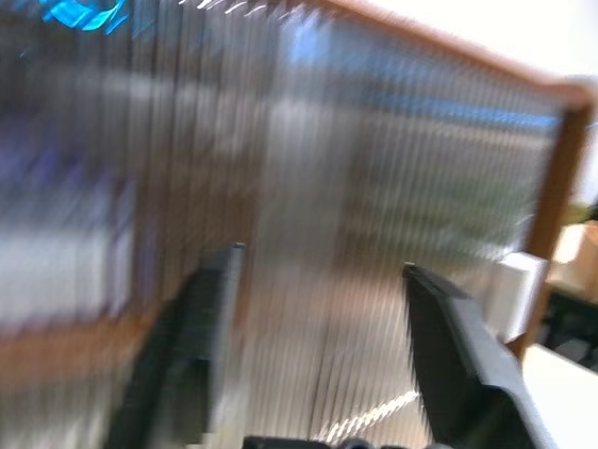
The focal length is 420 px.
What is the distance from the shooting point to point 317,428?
21.4 centimetres

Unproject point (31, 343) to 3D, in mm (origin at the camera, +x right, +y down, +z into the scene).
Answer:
(-88, 39, 135)

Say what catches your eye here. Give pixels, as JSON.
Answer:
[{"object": "white handle", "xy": [515, 290]}]

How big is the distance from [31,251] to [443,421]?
12.6 centimetres

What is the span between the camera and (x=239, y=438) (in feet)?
0.626

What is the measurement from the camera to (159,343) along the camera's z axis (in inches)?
3.15

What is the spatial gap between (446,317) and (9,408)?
0.143m

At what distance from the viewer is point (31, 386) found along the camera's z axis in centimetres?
13.8

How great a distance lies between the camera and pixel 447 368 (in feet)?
0.279

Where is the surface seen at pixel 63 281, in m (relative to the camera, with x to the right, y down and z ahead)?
(-0.078, 0.019, 0.136)

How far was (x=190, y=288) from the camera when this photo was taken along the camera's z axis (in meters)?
0.093

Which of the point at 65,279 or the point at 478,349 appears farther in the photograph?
the point at 65,279

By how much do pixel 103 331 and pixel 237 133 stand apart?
8.6cm

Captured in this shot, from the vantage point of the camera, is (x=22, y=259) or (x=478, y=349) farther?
(x=22, y=259)

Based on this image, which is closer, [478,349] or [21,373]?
[478,349]

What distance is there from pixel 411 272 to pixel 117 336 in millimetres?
107

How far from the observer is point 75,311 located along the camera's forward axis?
14.1 cm

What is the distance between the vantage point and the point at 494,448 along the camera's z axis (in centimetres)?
7.6
